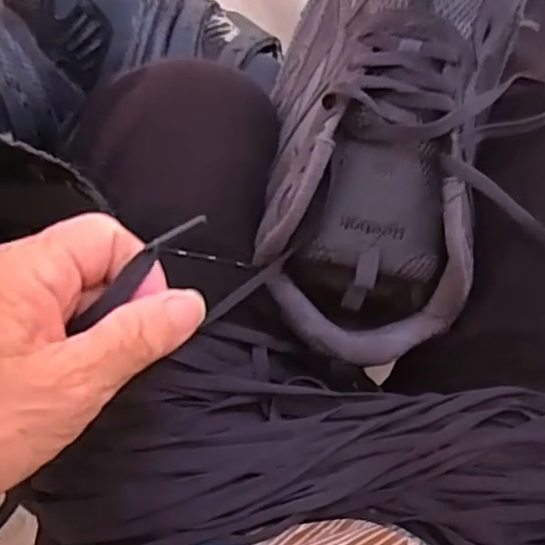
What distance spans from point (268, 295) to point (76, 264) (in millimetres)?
140

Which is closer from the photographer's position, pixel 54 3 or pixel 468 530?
pixel 468 530

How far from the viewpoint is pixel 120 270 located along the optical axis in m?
0.241

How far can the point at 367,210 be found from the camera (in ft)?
1.070

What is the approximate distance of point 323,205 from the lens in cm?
32.8

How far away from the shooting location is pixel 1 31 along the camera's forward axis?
47.4 cm

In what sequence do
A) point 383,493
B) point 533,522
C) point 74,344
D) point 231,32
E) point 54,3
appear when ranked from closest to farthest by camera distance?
point 74,344, point 533,522, point 383,493, point 54,3, point 231,32

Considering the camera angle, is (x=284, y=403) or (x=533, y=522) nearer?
(x=533, y=522)

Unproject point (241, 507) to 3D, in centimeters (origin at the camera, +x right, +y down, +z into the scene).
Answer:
(-1.6, 12.5, 32.5)

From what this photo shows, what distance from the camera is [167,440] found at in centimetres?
32.4

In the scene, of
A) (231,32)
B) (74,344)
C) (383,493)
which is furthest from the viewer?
(231,32)

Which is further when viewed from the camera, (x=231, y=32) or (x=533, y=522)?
(x=231, y=32)

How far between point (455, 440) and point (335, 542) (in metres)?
0.084

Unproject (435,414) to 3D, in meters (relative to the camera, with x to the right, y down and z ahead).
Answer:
(0.088, 0.078, 0.323)

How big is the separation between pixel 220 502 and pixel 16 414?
158 millimetres

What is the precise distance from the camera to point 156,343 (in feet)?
0.744

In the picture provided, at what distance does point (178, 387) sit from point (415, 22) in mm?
218

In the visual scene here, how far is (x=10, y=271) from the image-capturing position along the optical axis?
0.214 meters

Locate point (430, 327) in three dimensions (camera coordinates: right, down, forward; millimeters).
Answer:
(89, 31, 341)

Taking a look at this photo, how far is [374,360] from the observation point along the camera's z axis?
0.335m

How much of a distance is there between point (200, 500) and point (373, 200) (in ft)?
0.591

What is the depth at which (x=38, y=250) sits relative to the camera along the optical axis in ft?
0.725
